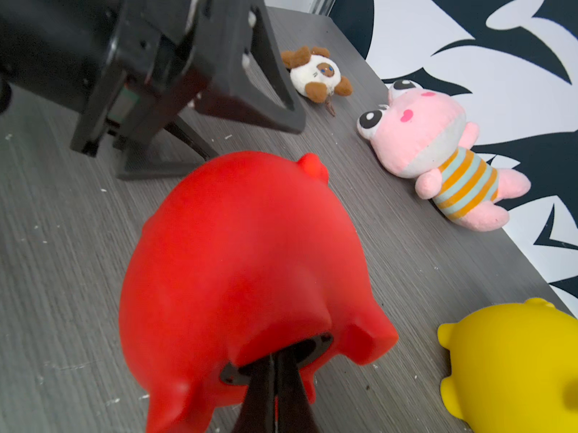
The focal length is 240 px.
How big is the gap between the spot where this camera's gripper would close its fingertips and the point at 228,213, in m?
0.057

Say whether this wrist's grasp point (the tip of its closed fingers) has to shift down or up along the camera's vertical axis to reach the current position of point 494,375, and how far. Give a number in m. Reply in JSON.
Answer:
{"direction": "down", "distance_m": 0.060}

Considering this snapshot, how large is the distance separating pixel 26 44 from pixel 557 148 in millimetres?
572

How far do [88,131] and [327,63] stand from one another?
11.80 inches

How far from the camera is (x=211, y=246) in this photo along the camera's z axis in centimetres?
8.3

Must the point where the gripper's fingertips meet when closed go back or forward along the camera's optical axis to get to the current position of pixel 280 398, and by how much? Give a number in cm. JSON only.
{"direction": "back", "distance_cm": 2.7}

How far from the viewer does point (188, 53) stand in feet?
0.302

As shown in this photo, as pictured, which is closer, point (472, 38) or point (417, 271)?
point (417, 271)

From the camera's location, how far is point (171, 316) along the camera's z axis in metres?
0.079

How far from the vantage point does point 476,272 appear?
315 mm

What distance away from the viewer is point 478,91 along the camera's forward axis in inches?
16.31

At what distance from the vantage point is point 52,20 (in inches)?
3.51

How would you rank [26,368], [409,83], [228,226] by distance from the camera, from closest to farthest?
[228,226] → [26,368] → [409,83]

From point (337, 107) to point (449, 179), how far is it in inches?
7.04

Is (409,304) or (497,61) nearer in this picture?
(409,304)

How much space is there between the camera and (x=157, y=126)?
112mm

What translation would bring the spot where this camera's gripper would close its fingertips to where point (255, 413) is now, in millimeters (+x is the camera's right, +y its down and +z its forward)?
(-8, -4, -33)

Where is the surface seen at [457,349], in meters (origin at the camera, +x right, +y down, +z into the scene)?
(0.148, 0.109, 0.214)

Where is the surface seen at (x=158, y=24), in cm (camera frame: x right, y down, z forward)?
(-4.8, -6.6, 9.0)

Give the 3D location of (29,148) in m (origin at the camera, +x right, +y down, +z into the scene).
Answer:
(-0.182, -0.045, 0.169)

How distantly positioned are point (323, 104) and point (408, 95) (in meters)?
0.110

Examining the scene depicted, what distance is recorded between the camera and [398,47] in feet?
1.590

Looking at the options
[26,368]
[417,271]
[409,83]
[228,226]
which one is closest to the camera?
[228,226]

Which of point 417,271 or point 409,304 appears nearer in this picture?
point 409,304

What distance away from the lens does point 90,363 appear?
13.1 cm

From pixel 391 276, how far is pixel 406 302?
0.087ft

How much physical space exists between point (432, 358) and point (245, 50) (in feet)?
0.888
